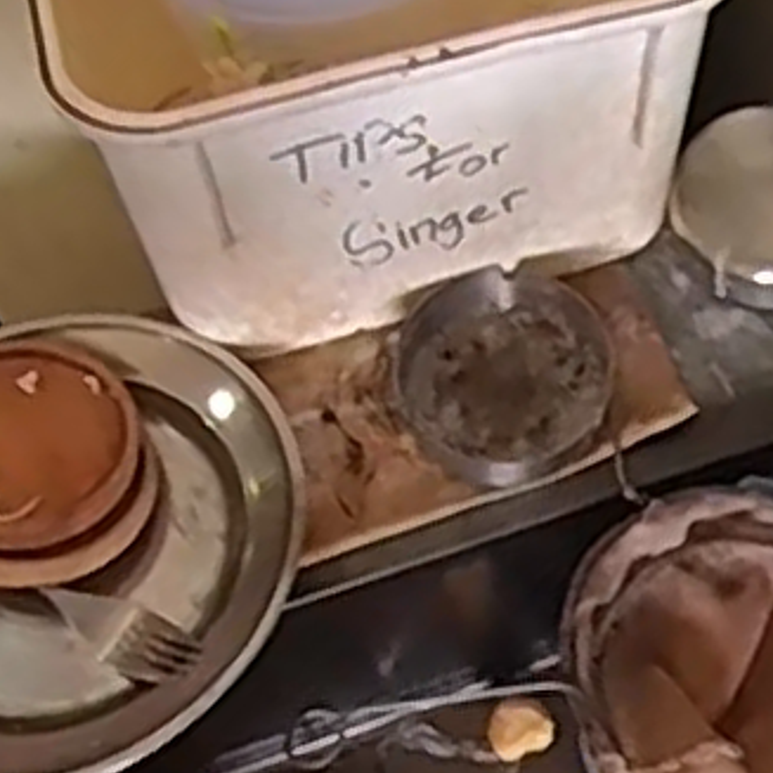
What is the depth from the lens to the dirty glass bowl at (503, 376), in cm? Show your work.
Edge pixels: (392, 376), (615, 376)
Real span parallel to the image plane ≈ 10.4 cm
Span in pixels = 615 - 392 = 223 px
Focal length ≈ 1400 px
Depth = focal length * real span / span in pixels = 1400 * 10.4 / 223 = 65.3 cm
